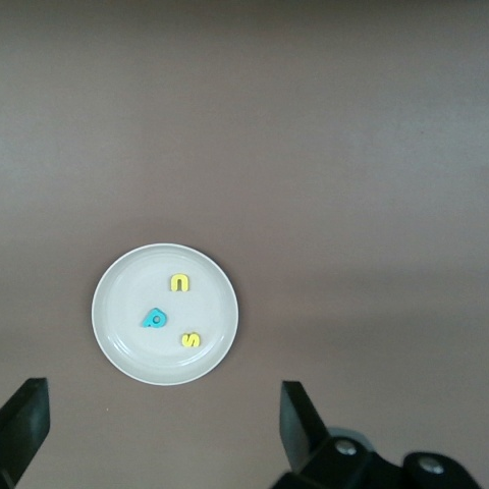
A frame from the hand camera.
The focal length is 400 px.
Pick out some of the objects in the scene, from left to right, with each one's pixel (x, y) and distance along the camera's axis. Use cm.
1. white plate: [163, 314], 54.8 cm
2. yellow letter: [178, 281], 54.5 cm
3. yellow letter: [188, 339], 55.1 cm

